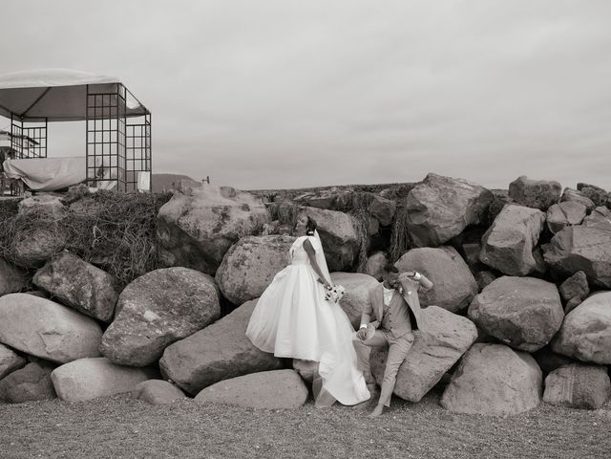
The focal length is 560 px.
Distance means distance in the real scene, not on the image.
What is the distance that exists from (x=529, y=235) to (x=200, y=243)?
490 centimetres

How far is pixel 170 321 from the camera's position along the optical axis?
26.1 feet

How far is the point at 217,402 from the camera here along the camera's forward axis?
6676 mm

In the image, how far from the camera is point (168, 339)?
784 centimetres

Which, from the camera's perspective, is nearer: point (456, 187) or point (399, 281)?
point (399, 281)

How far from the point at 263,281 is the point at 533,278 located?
3.80 metres

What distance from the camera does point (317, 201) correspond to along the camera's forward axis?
9.80 m

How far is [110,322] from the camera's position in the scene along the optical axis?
9.01 m

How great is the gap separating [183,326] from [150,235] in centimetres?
234

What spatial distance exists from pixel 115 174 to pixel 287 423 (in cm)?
803

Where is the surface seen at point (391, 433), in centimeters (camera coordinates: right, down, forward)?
(88, 209, 577)

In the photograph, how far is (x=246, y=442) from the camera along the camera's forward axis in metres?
5.50

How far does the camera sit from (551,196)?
8961 mm

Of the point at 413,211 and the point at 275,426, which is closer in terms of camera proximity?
the point at 275,426

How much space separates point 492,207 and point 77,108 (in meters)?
10.7

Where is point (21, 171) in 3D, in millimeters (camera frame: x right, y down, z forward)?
(-5987, -1218, 11883)

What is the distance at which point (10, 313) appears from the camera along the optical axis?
849cm

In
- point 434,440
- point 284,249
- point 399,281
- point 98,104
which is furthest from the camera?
point 98,104

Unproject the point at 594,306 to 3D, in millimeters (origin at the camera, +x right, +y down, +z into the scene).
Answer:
(3650, 971, 7125)

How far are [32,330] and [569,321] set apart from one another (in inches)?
294

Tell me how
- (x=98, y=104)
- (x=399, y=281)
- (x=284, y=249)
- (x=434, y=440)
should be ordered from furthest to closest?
(x=98, y=104)
(x=284, y=249)
(x=399, y=281)
(x=434, y=440)

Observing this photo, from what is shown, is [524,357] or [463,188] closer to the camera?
[524,357]

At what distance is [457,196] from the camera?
872 centimetres
